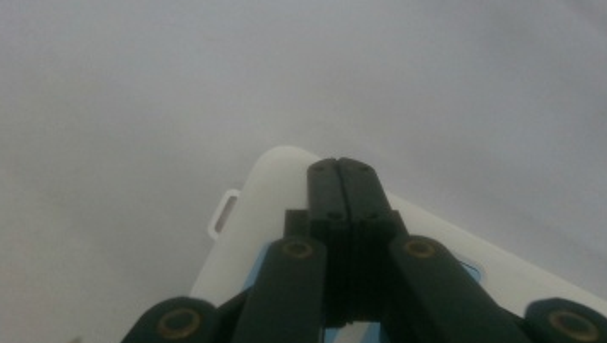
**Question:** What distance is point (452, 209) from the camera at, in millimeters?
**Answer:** 154 mm, roughly.

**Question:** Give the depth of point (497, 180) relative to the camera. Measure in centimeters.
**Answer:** It's about 15.4 cm away.

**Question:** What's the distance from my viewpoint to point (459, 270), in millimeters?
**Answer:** 67 mm, roughly.

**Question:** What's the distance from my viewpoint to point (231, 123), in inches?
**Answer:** 6.1 in, roughly.

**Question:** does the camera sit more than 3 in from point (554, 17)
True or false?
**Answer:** True

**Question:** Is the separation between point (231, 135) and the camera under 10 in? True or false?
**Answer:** True

